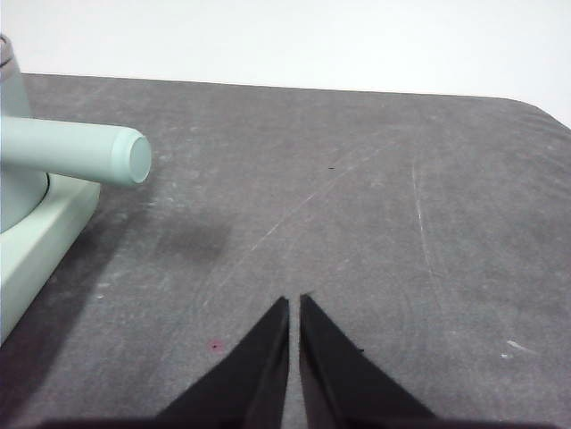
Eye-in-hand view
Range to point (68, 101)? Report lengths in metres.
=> Looks like 0.564 metres.
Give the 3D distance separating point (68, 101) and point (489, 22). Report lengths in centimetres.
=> Estimated: 63.8 centimetres.
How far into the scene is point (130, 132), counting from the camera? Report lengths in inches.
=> Somewhere near 8.3 inches.
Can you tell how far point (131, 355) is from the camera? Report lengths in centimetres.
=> It's about 24.0 centimetres away.
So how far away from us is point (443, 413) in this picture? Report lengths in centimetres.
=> About 22.3 centimetres from the camera.
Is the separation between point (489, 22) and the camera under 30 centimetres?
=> no
